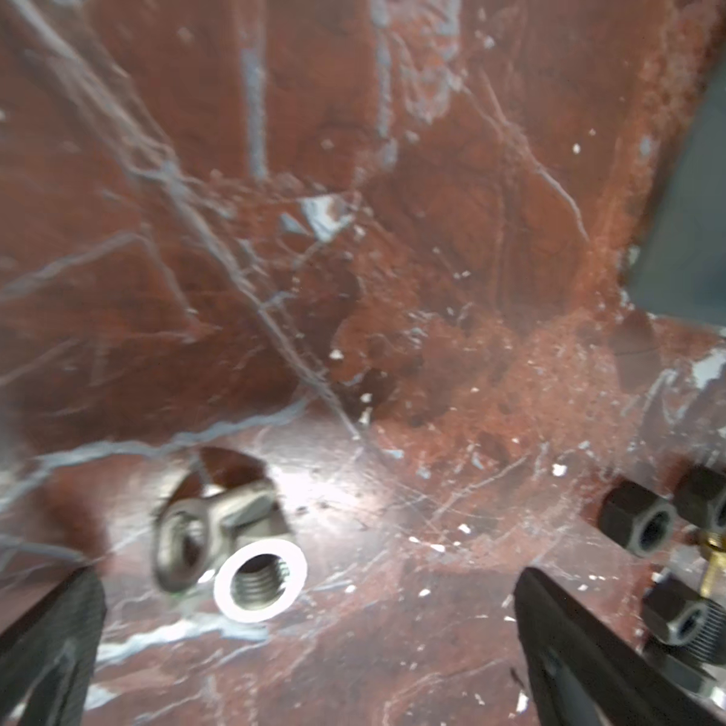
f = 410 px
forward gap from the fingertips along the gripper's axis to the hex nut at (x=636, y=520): 1.9 inches
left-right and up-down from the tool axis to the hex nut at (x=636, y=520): right: 4.8 inches, then down: 1.2 inches
